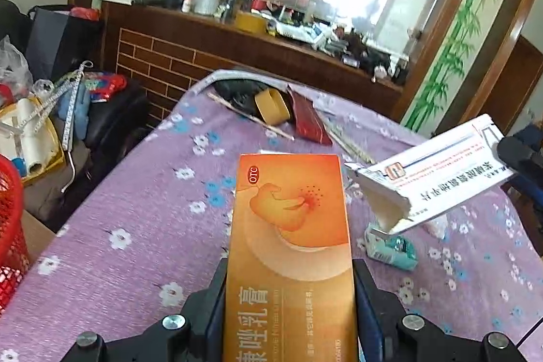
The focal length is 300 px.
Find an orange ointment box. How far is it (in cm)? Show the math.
Pixel: (290, 260)
Edge pixels: (226, 280), (353, 275)
Apparent size = sqrt((353 - 226)^2 + (280 - 275)^2) = 127 px
Real size ≈ 4.4 cm
Distance from the camera = focal length * real size / apparent size = 300 * 4.4 / 127 = 10.4 cm
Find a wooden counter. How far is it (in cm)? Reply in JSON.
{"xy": [252, 56], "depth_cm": 87.4}
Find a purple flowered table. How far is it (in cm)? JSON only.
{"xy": [135, 225], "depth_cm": 28.4}
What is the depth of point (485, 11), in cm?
77.8
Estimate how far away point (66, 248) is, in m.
0.229
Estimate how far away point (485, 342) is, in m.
0.061
